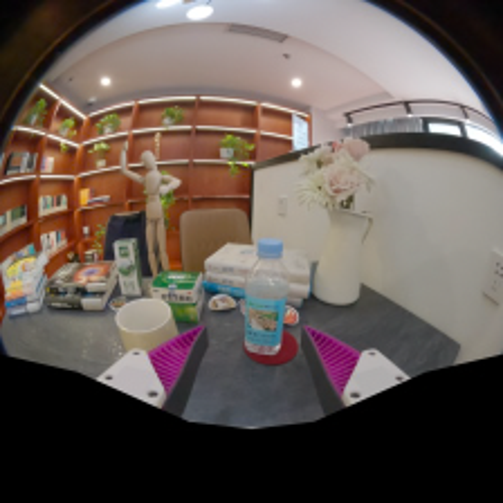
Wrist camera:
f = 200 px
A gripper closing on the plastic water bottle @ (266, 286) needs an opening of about 0.050 m.
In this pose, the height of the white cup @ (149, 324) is 0.089 m.
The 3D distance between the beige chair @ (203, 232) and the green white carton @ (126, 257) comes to 0.657 m.
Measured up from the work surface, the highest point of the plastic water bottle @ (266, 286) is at 0.171 m.
